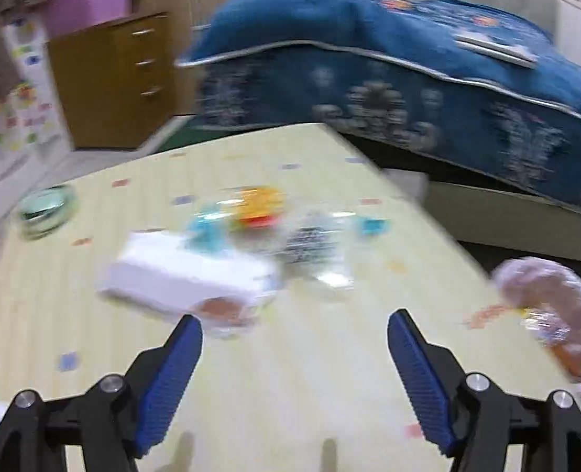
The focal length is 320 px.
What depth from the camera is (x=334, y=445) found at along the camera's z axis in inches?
5.77

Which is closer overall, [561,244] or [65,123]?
[561,244]

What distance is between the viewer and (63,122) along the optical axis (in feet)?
3.996

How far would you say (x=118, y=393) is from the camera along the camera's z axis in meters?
0.066

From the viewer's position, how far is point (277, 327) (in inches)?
8.05

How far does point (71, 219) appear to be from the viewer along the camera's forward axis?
289mm

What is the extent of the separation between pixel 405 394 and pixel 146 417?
0.153 meters

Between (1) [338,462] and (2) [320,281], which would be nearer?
(1) [338,462]

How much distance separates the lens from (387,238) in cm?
26.7

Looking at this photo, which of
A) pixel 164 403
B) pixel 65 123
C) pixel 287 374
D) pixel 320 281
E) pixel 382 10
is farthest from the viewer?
pixel 65 123

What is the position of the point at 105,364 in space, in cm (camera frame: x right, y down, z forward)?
(-12.3, 8.5, 17.6)

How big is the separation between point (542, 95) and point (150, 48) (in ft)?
4.657

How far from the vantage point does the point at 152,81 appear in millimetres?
1248

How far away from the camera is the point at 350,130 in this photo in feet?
1.780

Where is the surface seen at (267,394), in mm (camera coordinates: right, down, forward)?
(-13, 91, 170)

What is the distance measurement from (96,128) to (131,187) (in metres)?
1.228

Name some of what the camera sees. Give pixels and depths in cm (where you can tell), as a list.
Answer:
- white box (185, 278): 22.1 cm
- trash (256, 207): 27.8 cm
- glass dish (45, 208)

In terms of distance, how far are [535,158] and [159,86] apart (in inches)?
57.98
